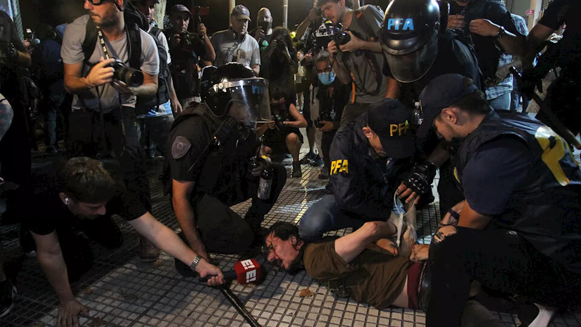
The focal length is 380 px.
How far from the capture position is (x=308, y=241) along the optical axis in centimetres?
269

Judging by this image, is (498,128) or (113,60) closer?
(498,128)

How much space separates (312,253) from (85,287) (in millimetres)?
1466

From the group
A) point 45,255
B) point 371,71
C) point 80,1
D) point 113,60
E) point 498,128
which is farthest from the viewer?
point 80,1

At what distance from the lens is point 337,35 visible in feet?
10.8

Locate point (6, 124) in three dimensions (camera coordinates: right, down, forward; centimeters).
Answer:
(-143, -20, 193)

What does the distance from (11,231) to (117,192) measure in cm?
162

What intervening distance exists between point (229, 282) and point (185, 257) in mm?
350

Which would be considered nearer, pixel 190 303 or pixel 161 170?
pixel 190 303

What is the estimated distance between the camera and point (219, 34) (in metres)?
5.28

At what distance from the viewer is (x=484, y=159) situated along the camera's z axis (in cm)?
167

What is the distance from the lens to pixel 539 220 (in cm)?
167

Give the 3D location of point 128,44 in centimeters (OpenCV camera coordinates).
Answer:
(-118, -87, 280)

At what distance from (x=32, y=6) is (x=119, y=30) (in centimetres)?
1382

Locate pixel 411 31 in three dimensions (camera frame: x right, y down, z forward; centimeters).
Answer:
(78, -85, 247)

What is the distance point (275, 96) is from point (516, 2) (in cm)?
1496

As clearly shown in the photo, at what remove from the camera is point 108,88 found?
274cm

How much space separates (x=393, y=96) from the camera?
329 centimetres

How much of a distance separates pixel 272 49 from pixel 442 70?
305 cm

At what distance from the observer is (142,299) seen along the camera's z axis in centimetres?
233

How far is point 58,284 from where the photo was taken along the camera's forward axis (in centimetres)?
209

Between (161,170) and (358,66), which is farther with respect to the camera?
(161,170)

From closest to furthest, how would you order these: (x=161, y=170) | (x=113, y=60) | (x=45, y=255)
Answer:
(x=45, y=255)
(x=113, y=60)
(x=161, y=170)
